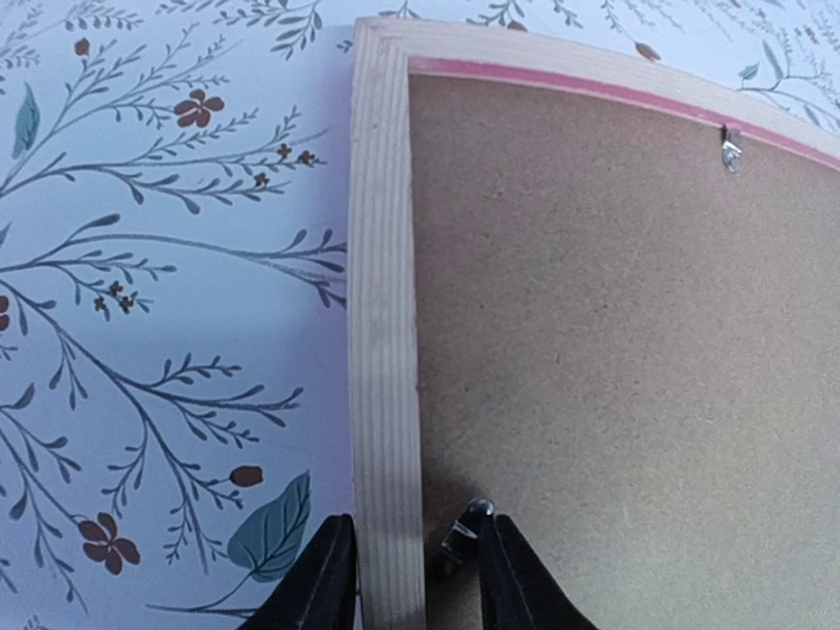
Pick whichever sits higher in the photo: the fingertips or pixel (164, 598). The fingertips
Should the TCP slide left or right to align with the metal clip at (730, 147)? Right
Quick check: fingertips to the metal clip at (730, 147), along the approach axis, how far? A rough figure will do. ~9cm
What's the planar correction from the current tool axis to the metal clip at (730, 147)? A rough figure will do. 12cm to the right; 8cm up
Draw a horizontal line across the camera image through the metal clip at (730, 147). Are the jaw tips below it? Yes
